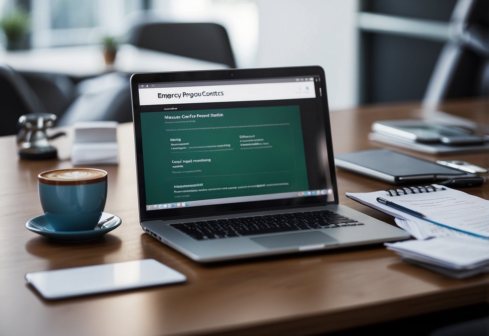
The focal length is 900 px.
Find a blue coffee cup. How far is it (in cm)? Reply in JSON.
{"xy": [73, 197], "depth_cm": 121.9}
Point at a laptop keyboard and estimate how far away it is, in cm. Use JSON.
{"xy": [264, 225], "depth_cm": 127.1}
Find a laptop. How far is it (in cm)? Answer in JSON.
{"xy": [242, 164], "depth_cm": 135.4}
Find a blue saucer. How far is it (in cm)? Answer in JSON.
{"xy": [72, 236], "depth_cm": 122.6}
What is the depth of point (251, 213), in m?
1.337
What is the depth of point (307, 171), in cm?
138.1
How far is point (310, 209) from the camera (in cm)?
136.1
